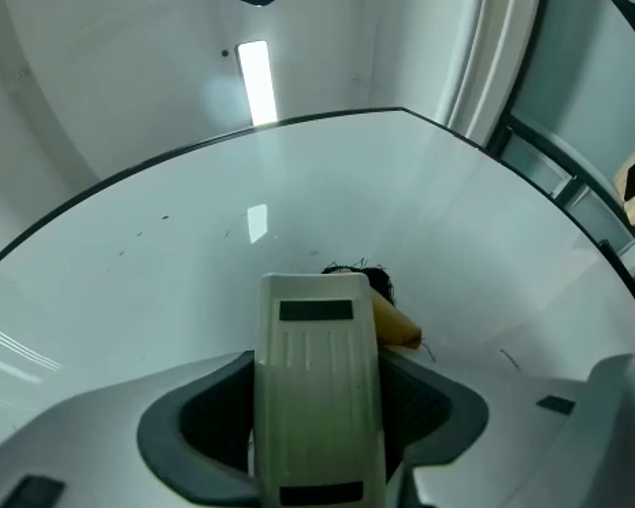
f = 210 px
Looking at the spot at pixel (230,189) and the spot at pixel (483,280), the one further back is the spot at pixel (230,189).
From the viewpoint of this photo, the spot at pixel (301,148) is 251mm away.
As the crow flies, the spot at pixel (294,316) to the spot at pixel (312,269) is 63mm.
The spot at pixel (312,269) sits 144mm from the camera.
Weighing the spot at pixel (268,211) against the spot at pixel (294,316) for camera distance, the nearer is the spot at pixel (294,316).
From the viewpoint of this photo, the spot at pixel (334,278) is 94mm away.
